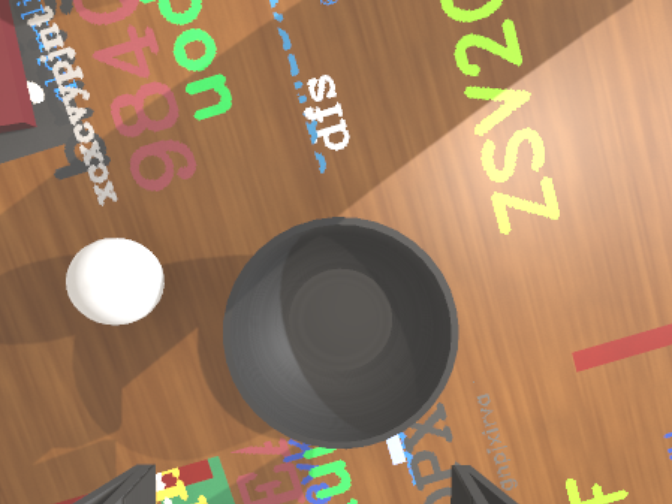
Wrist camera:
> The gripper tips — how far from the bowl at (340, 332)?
~3.9 inches
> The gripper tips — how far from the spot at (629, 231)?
~7.8 inches
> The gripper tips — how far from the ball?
~4.5 inches
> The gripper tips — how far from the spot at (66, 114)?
~7.9 inches
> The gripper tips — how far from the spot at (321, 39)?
~7.6 inches
